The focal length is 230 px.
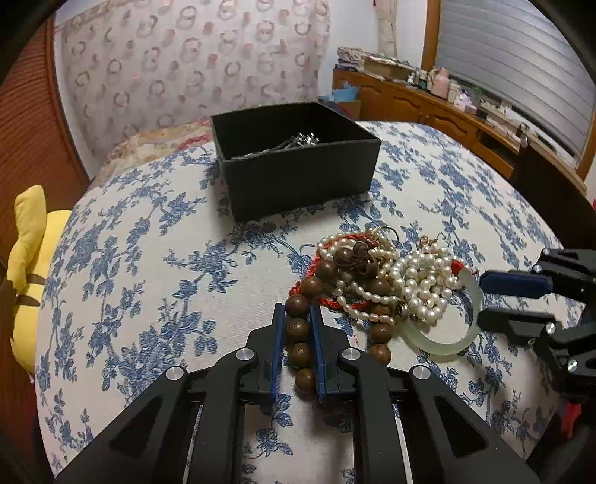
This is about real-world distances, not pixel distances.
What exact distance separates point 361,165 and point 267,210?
0.087m

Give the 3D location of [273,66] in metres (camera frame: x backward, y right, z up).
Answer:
(-1.494, -0.213, 1.619)

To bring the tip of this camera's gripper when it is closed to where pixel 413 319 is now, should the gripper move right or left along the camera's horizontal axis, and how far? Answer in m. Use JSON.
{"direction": "right", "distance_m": 0.073}

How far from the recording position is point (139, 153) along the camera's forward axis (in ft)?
2.789

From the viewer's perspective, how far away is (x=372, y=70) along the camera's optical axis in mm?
1332

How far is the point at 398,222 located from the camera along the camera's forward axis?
0.184m

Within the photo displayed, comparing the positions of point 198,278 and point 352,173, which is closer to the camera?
point 198,278

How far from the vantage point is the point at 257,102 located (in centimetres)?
171.9

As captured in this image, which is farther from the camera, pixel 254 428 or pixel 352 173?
pixel 352 173

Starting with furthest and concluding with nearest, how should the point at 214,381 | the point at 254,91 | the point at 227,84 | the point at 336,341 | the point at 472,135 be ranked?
the point at 254,91
the point at 227,84
the point at 472,135
the point at 336,341
the point at 214,381

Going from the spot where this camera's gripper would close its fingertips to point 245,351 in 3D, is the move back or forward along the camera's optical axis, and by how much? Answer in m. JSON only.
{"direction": "back", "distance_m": 0.051}

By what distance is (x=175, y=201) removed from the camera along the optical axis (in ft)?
0.652

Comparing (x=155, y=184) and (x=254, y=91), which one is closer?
(x=155, y=184)

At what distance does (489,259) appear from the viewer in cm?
16.1

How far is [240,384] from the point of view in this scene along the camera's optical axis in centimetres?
6.8

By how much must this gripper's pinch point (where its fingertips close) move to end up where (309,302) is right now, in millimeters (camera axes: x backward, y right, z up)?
(6, 7, 8)

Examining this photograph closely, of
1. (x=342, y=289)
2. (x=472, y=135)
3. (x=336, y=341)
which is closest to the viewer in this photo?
(x=336, y=341)

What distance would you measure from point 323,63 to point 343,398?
2.433 meters

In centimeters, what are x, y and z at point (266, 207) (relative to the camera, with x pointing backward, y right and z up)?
(-17.5, -2.4, 3.5)

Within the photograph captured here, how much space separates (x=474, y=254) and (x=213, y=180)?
26.7 cm

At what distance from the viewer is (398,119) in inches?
52.54

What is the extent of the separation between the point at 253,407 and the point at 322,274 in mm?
85

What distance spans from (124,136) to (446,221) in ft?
7.331

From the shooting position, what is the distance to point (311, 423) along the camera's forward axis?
9.3cm

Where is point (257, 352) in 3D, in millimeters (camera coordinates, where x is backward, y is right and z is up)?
(-84, -16, -39)

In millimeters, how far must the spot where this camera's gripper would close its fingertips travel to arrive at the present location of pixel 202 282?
67

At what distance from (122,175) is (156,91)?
1.792 meters
